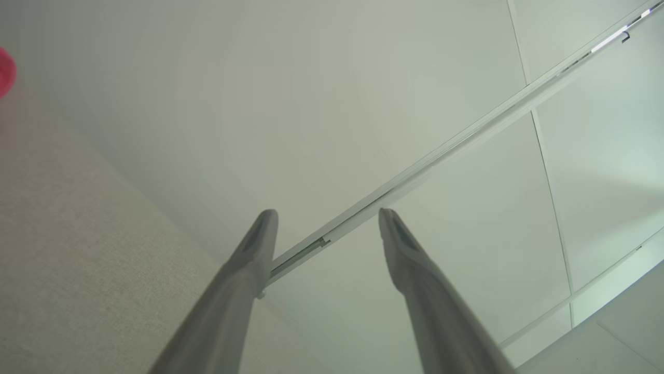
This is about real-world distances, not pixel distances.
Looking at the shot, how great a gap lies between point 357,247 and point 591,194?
0.963 metres

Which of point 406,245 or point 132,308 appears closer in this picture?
point 406,245

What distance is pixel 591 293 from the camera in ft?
3.876

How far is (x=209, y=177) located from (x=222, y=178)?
3.0cm

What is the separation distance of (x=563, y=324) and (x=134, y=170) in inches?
74.73

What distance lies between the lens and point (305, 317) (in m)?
0.872

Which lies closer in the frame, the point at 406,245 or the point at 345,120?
the point at 406,245

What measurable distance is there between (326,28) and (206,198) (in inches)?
19.65

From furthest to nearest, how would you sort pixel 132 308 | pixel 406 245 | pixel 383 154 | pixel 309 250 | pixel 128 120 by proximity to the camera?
pixel 309 250 > pixel 383 154 > pixel 128 120 > pixel 132 308 > pixel 406 245

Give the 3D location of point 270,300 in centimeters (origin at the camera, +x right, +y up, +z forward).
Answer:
(-19.9, -33.0, 81.8)

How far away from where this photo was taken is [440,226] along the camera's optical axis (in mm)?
863

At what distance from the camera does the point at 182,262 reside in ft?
1.155

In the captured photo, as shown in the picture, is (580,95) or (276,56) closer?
(276,56)

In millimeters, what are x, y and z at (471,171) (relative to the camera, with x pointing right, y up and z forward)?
(448, 85, 814)

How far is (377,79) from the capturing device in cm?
64.3

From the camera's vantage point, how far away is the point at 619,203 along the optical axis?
3.349 ft

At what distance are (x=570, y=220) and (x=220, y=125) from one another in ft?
4.268

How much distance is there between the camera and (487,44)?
66.8 centimetres

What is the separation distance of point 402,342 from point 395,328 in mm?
94

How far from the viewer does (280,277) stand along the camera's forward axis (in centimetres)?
79.9

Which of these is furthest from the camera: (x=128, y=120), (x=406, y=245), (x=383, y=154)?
(x=383, y=154)

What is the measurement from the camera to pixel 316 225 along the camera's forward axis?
753mm

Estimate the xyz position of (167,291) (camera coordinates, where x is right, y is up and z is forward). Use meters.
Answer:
(-0.190, -0.108, 0.290)
